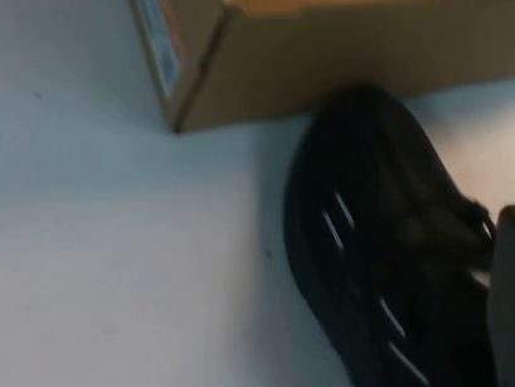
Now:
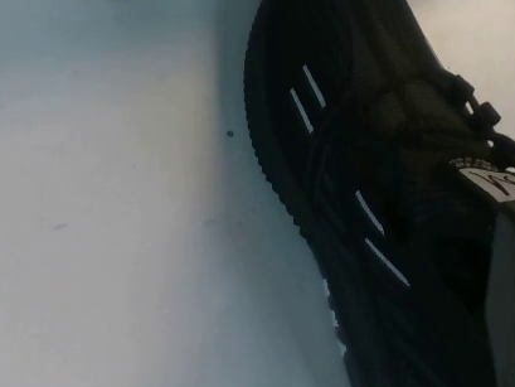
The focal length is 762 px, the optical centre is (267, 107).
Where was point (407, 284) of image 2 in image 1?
[426, 383]
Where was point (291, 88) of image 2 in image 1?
[324, 211]
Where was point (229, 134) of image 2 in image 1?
[268, 254]
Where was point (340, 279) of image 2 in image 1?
out of view
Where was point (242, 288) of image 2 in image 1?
out of view
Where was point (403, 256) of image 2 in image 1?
[423, 359]
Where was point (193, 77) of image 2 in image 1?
[242, 205]
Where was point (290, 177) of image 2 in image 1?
[324, 292]
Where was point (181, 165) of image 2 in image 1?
[229, 282]
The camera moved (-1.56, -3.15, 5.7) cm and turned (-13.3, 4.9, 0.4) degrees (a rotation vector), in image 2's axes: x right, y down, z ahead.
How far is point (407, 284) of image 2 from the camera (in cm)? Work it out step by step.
Same point in image 1: (426, 383)
Lens distortion: small
With the camera's turn undone = (426, 383) rotated by (13.3, -4.9, -0.4) degrees = (353, 192)
Parallax in y = 192 - 284 = -92 px
Pixels from centre = 192 - 107 = 85 px
Depth = (focal length · move down - pixels from centre · move ahead) / parallax = (762 · (-3.15) - 85 · 5.7) / (-92) = (-2400.3 - 484.5) / (-92) = -2884.8 / (-92) = 31.4 cm
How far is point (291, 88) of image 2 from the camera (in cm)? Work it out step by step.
Same point in image 1: (324, 211)
Lens distortion: small
With the camera's turn undone = (324, 211) rotated by (13.3, -4.9, -0.4) degrees = (258, 33)
Parallax in y = 33 - 88 = -55 px
Pixels from centre = 33 - 107 = -74 px
Depth = (focal length · move down - pixels from centre · move ahead) / parallax = (762 · (-3.15) - (-74) · 5.7) / (-55) = (-2400.3 - (-421.8)) / (-55) = -1978.5 / (-55) = 36.0 cm
